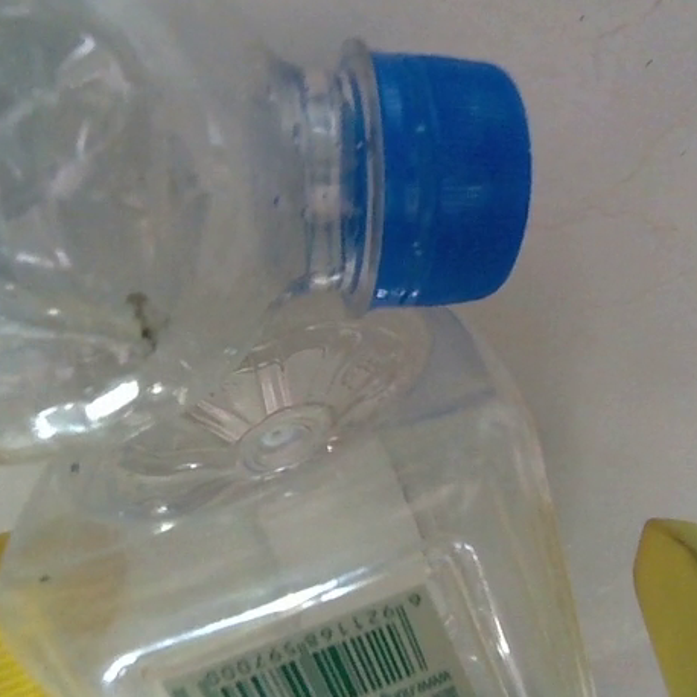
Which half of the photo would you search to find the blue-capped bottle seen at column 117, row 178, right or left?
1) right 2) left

2)

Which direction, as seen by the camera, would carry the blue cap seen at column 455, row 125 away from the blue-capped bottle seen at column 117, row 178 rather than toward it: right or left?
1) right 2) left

1)

